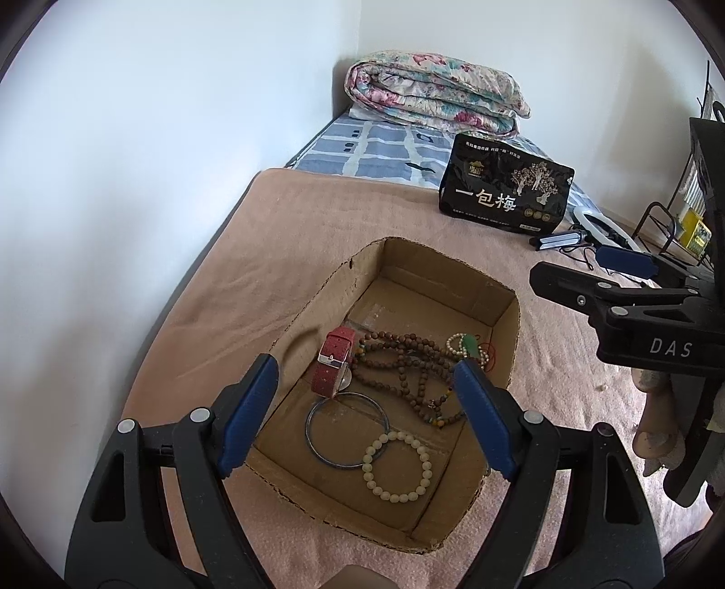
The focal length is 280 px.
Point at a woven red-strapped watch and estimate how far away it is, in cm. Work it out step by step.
Pixel: (335, 354)
Opposite edges: (318, 354), (347, 366)
Size in the image = sqrt((347 - 318)^2 + (366 - 354)^2) = 31 px
Real size ≈ 2.3 cm
Distance = focal length * real size / size in the image = 280 * 2.3 / 31 = 20.8 cm
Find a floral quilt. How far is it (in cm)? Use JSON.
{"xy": [434, 90], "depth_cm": 84.4}
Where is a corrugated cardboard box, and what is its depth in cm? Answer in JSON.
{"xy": [401, 287], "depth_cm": 33.0}
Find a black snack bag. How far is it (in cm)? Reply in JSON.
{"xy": [497, 185], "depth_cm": 41.1}
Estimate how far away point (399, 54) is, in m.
0.757
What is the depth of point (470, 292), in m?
0.293
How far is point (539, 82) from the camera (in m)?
1.014
